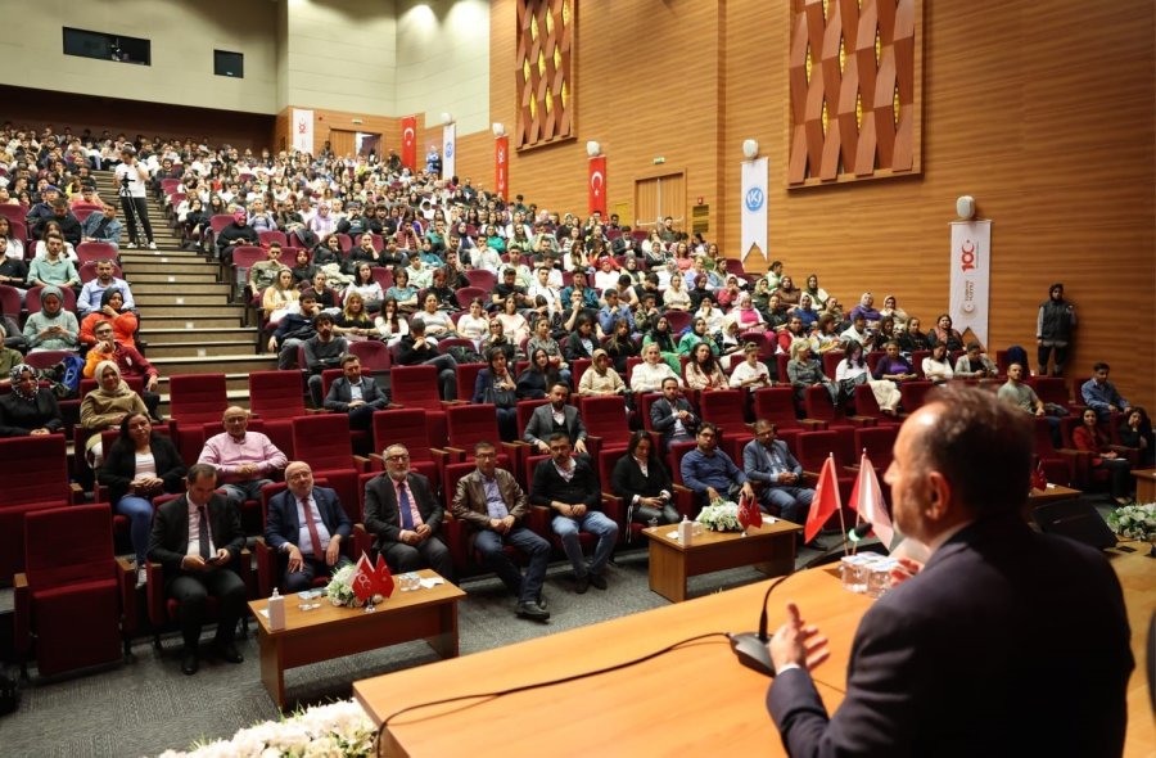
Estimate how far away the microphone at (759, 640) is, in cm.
141.4
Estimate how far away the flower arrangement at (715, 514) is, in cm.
437.9
